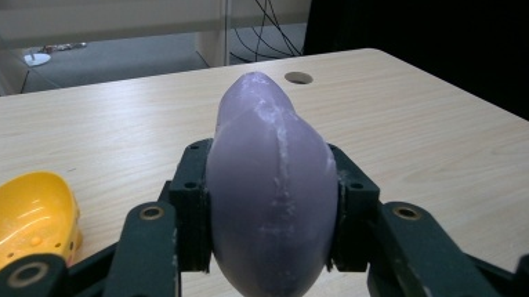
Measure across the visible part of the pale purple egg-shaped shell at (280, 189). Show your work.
True span: about 3.2 cm
Edges: (207, 189), (337, 189)
Span in the image = 337 - 207 = 130 px
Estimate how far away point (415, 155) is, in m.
0.375
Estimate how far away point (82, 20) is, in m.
1.623
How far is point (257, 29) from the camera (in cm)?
225.8
